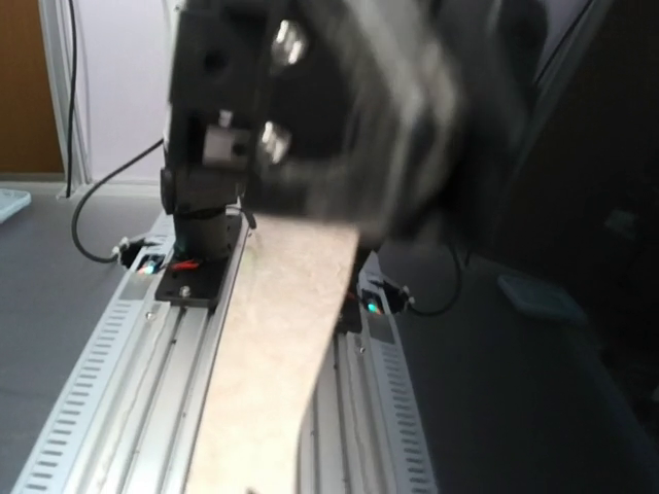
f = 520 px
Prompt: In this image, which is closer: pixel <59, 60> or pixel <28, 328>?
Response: pixel <28, 328>

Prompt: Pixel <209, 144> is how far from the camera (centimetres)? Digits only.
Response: 13.0

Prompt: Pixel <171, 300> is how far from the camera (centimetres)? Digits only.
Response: 54.4

